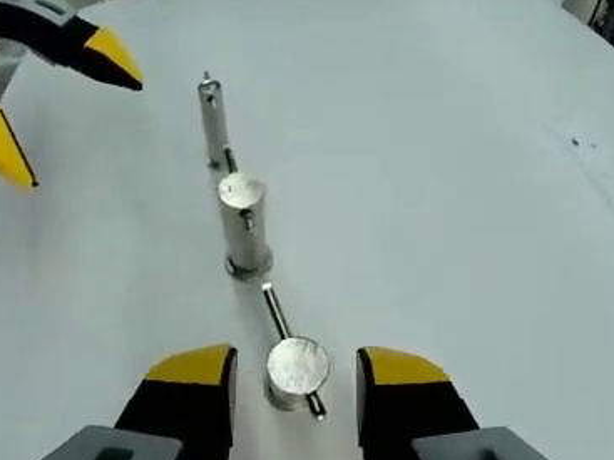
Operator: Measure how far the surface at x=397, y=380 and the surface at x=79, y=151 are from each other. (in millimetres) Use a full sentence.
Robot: Going straight from the surface at x=397, y=380 to the surface at x=79, y=151 covers 266 mm.
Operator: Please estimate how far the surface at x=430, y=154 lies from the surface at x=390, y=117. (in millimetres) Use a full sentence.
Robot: The distance of the surface at x=430, y=154 from the surface at x=390, y=117 is about 47 mm.
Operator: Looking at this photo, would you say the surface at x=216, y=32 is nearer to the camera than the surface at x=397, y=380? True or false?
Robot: false
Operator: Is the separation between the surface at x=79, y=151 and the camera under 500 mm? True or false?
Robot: true
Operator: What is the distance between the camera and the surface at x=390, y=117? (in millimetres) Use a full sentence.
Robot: From where the picture was taken, the surface at x=390, y=117 is about 275 mm away.
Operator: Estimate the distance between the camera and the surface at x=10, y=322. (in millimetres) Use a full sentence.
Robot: The distance from the camera to the surface at x=10, y=322 comes out to 155 mm.
